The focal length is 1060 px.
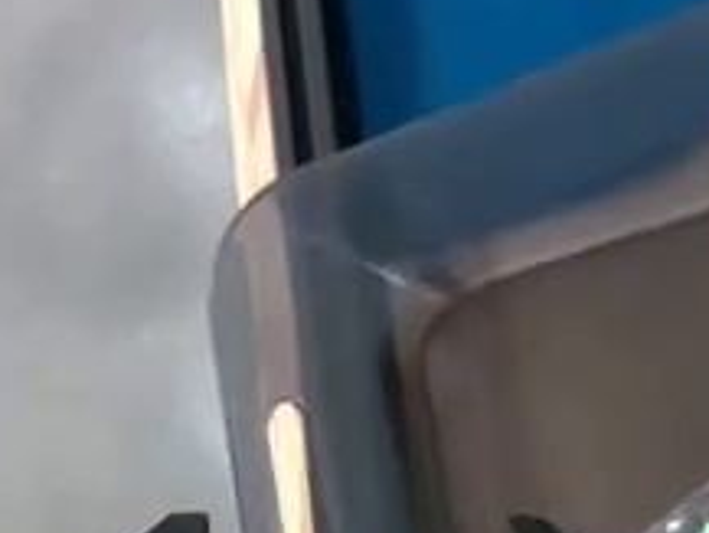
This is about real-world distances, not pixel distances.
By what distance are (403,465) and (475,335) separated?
1.55 inches

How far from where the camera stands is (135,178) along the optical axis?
1526 mm

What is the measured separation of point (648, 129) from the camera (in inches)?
10.72

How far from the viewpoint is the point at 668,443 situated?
0.829 feet

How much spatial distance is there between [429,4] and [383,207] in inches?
3.63

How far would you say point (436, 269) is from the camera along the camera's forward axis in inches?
11.37

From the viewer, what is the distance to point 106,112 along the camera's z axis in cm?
158.5

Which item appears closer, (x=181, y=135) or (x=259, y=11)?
(x=259, y=11)

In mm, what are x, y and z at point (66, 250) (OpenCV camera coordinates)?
(-430, -23, 1563)

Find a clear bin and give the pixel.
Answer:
[308,511]

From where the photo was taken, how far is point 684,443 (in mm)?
251

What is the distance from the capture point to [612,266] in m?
0.269

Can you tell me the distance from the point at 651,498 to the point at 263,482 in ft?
0.312

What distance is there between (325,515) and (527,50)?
13.6 cm

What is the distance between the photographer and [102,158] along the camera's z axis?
1.569 metres

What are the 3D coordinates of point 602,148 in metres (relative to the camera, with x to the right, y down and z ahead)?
(0.061, -0.028, 0.273)

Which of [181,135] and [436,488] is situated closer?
[436,488]

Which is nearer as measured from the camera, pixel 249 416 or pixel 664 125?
pixel 249 416
